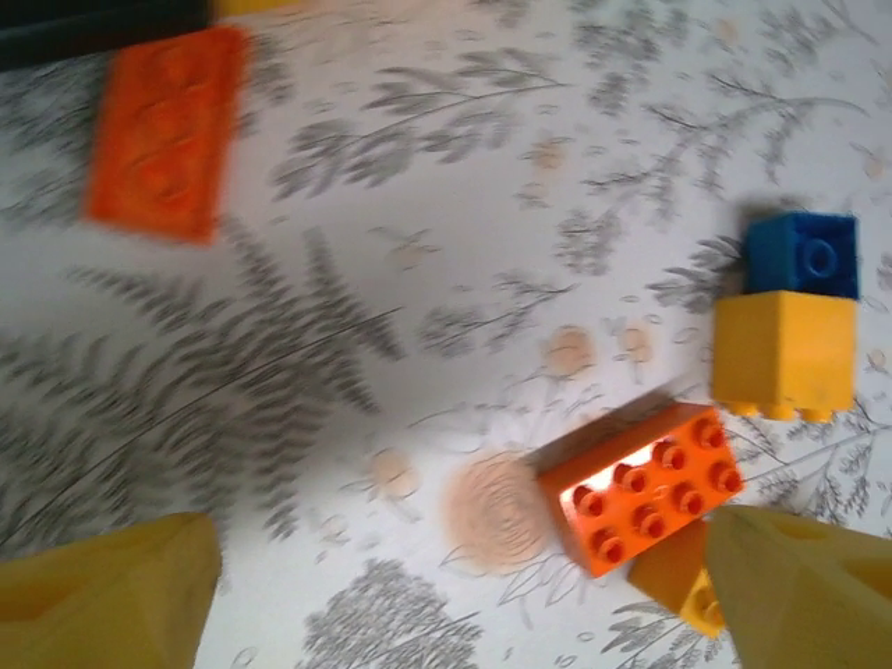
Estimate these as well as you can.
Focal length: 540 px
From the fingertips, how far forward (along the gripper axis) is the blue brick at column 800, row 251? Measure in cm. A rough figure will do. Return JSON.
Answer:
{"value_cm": 12}
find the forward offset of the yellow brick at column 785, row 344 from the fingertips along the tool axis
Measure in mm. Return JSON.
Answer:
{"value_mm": 89}
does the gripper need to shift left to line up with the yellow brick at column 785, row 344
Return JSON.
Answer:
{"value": false}
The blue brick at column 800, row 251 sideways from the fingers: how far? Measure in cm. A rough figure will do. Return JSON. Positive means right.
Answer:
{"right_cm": 12}
